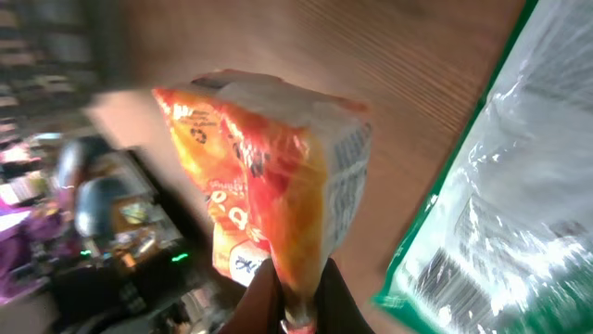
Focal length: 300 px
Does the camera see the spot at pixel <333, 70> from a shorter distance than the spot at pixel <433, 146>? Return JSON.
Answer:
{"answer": false}
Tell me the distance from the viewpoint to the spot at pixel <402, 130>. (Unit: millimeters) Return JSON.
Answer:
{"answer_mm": 145}
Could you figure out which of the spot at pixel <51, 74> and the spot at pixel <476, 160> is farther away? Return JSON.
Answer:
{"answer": "spot at pixel <51, 74>"}
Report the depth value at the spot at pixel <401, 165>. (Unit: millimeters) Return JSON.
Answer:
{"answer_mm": 153}
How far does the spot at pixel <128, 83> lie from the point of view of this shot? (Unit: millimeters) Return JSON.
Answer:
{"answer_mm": 378}
